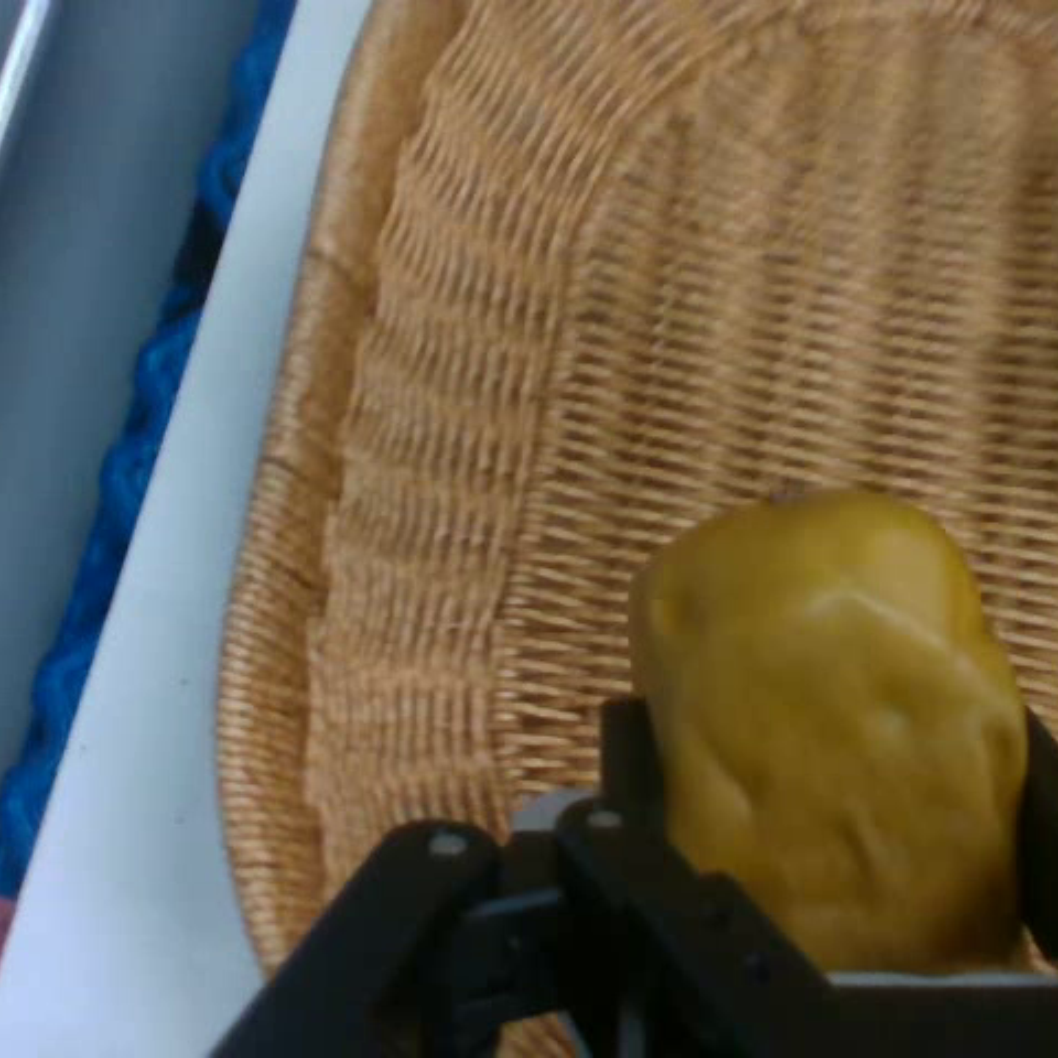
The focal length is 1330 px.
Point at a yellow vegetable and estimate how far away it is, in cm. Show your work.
Location: (821, 666)
Endpoints: (665, 773), (1021, 709)
Size in the image = √((1021 − 665)² + (773 − 709)²) = 362 px
Physical size ≈ 4.2 cm
Depth = focal length × physical size ÷ size in the image = 1330 × 4.2 ÷ 362 = 15.4 cm
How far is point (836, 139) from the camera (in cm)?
35.6
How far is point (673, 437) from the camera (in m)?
0.342
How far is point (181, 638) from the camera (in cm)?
35.5
